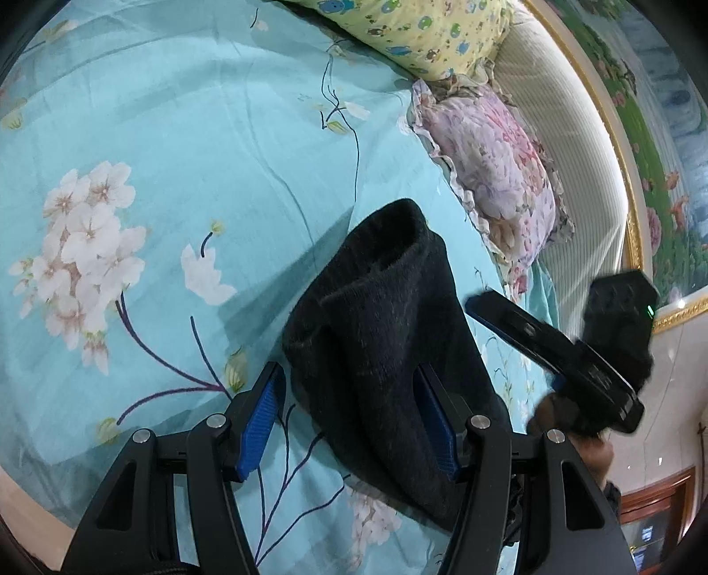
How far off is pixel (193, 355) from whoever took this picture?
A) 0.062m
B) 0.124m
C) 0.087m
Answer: C)
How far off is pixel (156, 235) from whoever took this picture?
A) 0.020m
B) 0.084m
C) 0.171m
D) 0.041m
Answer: B)
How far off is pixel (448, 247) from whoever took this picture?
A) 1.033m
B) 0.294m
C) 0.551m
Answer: B)
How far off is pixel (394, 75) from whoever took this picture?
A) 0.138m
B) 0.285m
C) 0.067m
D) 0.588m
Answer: B)
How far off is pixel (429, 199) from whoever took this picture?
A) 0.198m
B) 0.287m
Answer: B)
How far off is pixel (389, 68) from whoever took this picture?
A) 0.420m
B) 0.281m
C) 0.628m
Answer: B)
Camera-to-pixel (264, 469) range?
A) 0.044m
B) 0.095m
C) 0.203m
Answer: B)
